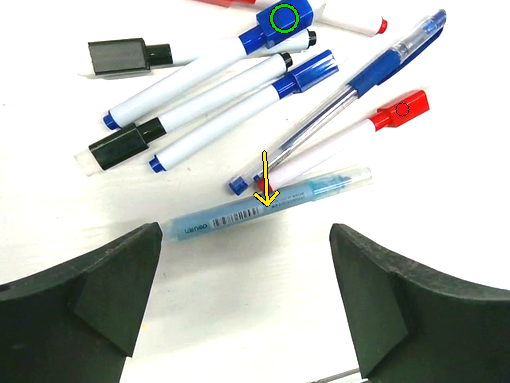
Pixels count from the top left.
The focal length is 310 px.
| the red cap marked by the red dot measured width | 1.2 centimeters |
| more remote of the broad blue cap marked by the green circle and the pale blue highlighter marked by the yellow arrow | The pale blue highlighter |
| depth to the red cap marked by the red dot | 16.9 centimeters |
